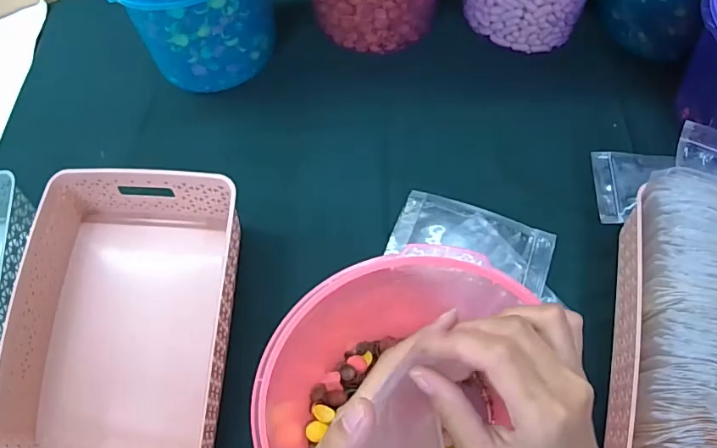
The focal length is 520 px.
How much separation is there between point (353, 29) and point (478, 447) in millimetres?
549

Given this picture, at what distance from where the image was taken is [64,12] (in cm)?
72.5

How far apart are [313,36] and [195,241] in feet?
1.159

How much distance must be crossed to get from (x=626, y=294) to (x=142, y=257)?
50.6cm

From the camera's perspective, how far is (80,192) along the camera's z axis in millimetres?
536

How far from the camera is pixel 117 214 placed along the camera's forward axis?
0.564 m

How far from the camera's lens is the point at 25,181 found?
0.579 metres

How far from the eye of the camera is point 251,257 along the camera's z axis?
0.549 metres

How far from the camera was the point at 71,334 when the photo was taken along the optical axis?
1.574 feet

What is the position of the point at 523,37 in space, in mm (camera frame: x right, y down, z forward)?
(223, -246, 639)

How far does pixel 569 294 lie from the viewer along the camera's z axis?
1.718 feet

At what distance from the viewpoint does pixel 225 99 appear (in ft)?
2.146

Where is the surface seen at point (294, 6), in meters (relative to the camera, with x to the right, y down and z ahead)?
(-0.099, -0.336, 0.753)

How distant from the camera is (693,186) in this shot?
0.442 meters

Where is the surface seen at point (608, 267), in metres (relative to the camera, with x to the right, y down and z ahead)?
(0.275, 0.052, 0.525)
